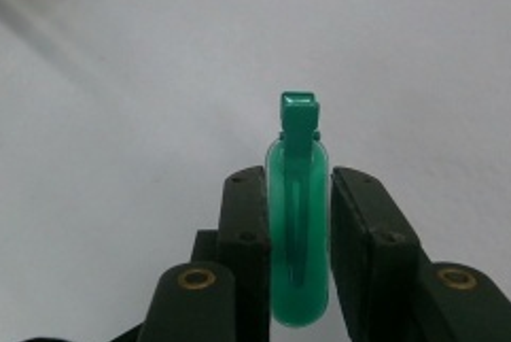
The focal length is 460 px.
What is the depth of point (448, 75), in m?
0.147
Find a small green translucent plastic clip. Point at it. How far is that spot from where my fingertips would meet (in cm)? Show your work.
Where the fingertips would meet: pixel (298, 209), depth: about 11.2 cm
Small green translucent plastic clip: pixel (295, 158), depth: about 9.6 cm
Ahead = object depth - fingertip depth = 9.6 - 11.2 = -1.6 cm
Right of the fingertips: about -0.2 cm
Down from the fingertips: about -1.2 cm
Straight-line distance = sqrt(ahead^2 + right^2 + down^2) = sqrt((-1.6)^2 + (-0.2)^2 + (-1.2)^2) = 2.0 cm
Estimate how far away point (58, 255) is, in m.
0.161
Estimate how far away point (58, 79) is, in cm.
16.7
